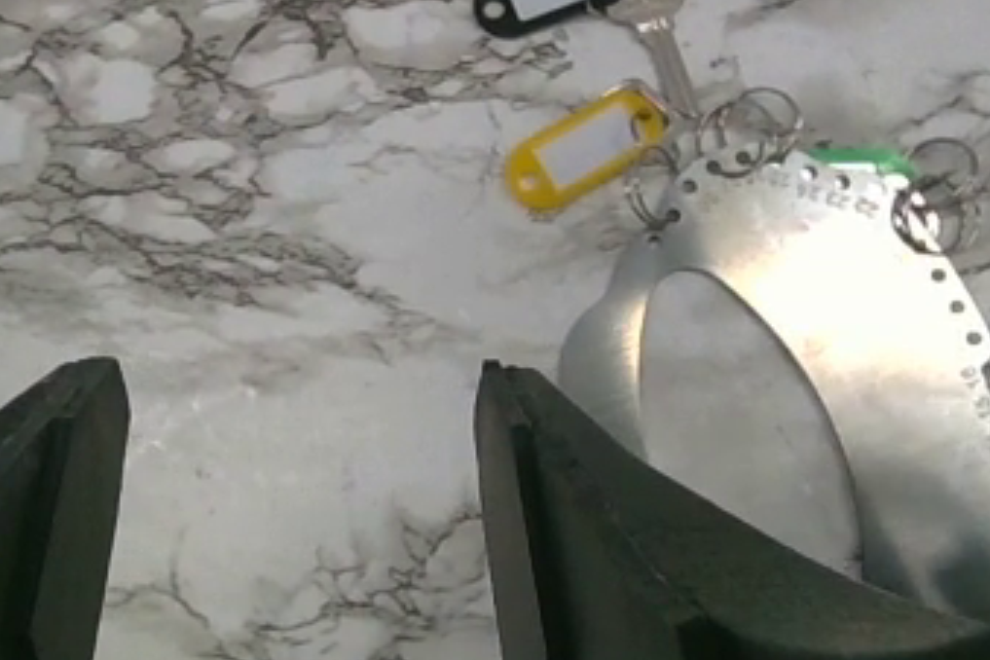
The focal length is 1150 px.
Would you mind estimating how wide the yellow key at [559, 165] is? 22 mm
